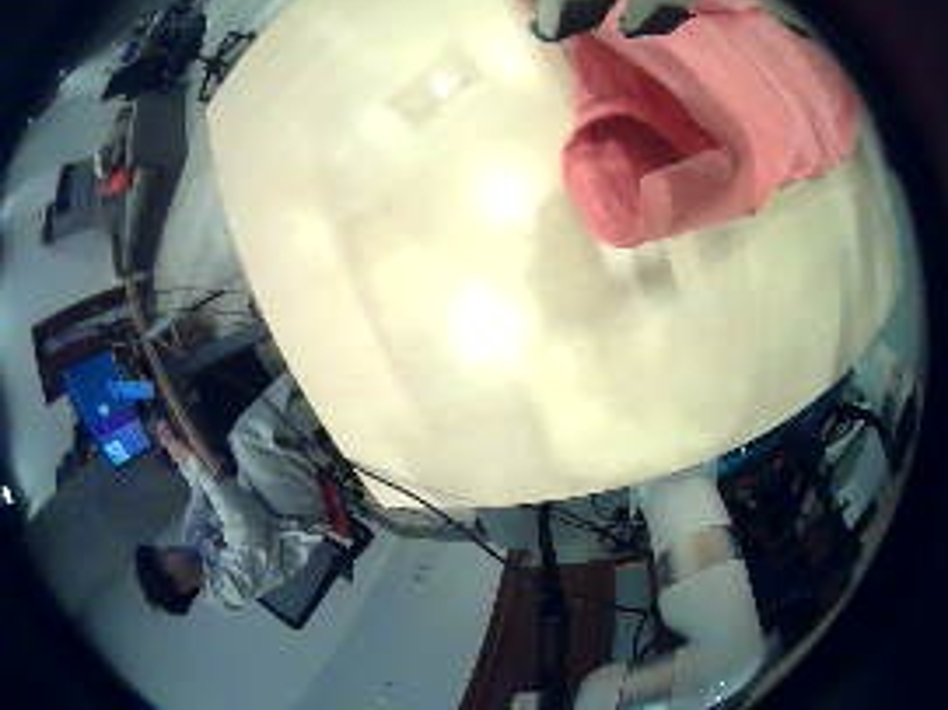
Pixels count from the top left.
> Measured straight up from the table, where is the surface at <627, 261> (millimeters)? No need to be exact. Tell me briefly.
Its height is 0mm.
